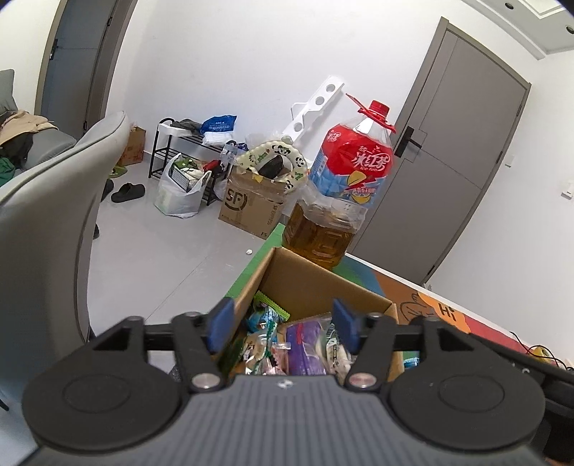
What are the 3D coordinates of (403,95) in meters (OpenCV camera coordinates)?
(0.796, -0.963, 1.482)

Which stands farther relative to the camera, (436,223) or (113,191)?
(436,223)

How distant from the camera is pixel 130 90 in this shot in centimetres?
187.5

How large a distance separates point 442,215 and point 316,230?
1757 millimetres

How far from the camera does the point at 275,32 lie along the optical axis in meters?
1.462

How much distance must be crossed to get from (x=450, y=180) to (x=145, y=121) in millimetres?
2538

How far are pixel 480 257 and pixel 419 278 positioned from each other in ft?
2.177

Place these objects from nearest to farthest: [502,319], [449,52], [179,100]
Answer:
1. [502,319]
2. [449,52]
3. [179,100]

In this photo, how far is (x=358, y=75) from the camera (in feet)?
4.890

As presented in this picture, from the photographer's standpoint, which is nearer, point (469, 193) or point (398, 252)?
point (469, 193)

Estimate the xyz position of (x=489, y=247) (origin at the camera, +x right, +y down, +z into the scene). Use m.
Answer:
(1.308, 0.053, 1.342)

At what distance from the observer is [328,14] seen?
1.329 m

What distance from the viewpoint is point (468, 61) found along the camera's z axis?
1.210 meters

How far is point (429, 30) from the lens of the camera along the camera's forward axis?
120.3 cm

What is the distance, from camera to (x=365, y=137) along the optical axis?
0.342 m

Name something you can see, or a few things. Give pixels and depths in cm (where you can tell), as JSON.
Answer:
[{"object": "white bag", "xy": [179, 197], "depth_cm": 159.7}, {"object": "grey chair", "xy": [46, 215]}, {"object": "brown box marked SF", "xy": [251, 208], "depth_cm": 173.3}, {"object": "cardboard box", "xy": [315, 283], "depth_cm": 28.9}, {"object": "purple pack", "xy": [305, 344], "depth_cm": 24.5}]

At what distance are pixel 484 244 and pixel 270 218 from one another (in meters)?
1.469

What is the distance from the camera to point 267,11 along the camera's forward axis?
1392mm
